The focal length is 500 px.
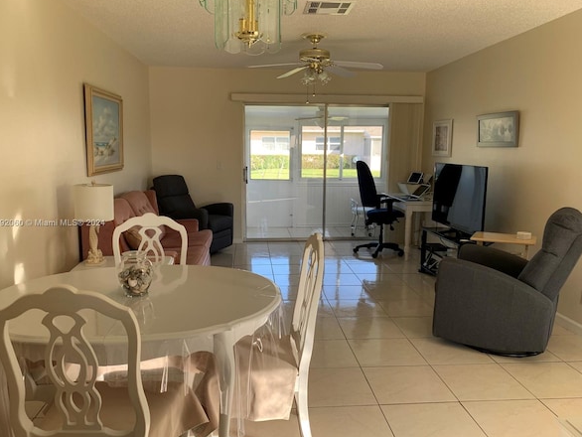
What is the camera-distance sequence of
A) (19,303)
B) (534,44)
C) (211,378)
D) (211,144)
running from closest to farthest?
(19,303) < (211,378) < (534,44) < (211,144)

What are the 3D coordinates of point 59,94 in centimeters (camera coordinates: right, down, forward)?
(-163, -87, 354)

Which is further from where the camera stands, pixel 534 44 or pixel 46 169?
pixel 534 44

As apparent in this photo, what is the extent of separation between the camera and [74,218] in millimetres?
3406

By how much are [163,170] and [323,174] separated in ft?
7.29

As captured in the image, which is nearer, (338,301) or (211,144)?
(338,301)

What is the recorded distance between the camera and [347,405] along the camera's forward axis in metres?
2.68

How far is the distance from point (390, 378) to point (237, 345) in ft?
3.88

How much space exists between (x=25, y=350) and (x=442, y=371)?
7.63 feet

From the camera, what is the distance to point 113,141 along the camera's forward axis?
4.81 metres

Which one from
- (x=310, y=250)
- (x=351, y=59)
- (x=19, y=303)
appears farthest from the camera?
(x=351, y=59)

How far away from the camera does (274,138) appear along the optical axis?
703 cm

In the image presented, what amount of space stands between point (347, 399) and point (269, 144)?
479cm

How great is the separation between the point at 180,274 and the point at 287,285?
2.39m

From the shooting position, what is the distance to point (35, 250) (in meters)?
3.18

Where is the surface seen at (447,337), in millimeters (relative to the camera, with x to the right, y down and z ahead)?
(1078, 817, 3423)

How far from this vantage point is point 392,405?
2676 millimetres

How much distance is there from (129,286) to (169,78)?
500 cm

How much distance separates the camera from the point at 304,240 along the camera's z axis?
7.23 meters

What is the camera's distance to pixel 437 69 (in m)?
6.45

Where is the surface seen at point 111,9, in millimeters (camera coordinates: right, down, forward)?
(-1369, -1597, 3846)

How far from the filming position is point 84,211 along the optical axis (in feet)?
10.9

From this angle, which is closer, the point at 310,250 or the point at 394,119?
the point at 310,250
